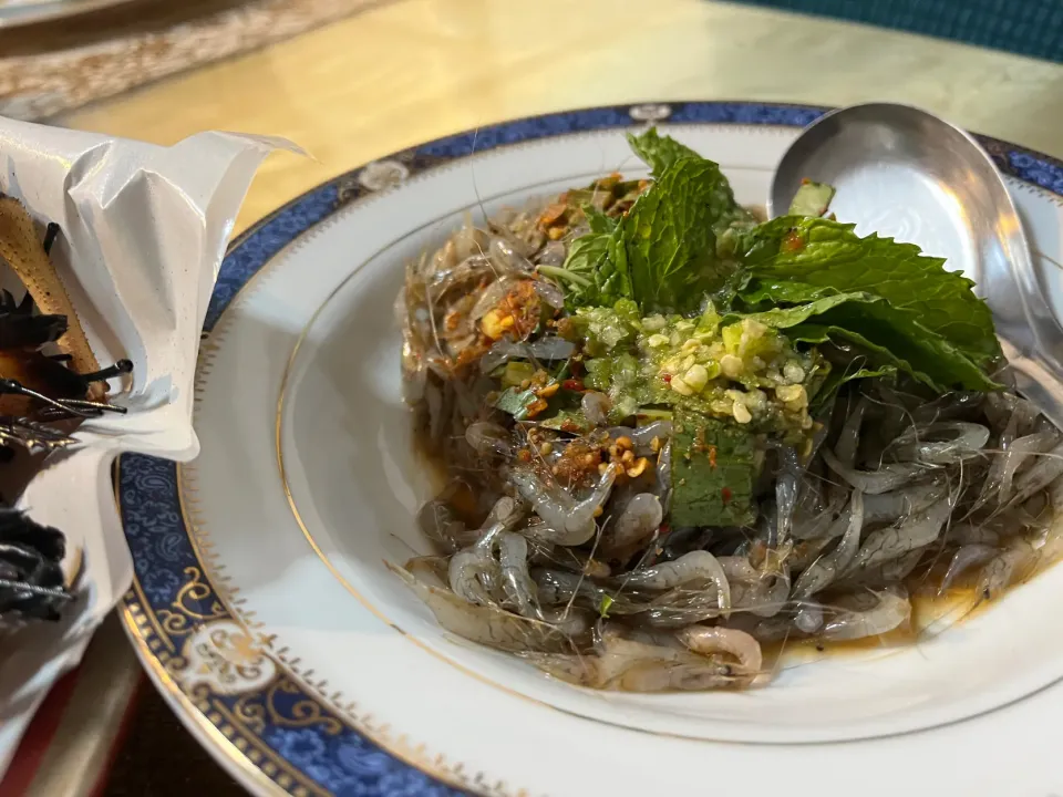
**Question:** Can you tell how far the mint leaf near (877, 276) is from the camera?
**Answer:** 8.7 in

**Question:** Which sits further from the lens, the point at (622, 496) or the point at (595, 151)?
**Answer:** the point at (595, 151)

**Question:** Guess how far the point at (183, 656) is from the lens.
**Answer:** 6.4 in

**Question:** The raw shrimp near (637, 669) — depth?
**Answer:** 7.7 in

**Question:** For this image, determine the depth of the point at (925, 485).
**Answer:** 8.8 in

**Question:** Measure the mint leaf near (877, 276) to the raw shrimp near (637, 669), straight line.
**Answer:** 3.7 in

